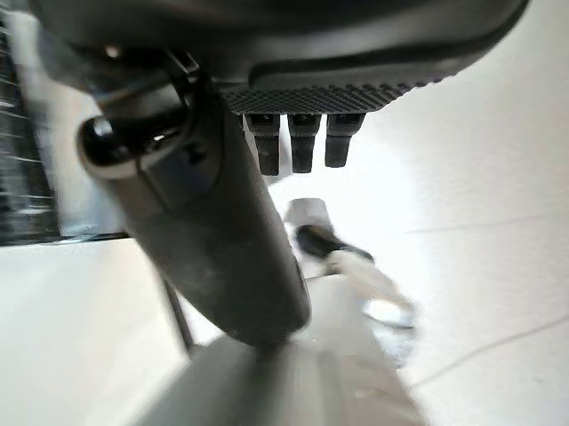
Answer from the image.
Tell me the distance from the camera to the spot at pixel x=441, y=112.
551 mm
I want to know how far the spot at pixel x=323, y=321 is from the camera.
145 mm
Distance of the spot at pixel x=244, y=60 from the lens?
48 mm
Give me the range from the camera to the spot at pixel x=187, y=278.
64 mm
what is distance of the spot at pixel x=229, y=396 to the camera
73 mm
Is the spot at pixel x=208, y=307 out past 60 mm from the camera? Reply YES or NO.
YES
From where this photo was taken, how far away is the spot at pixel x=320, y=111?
78 mm
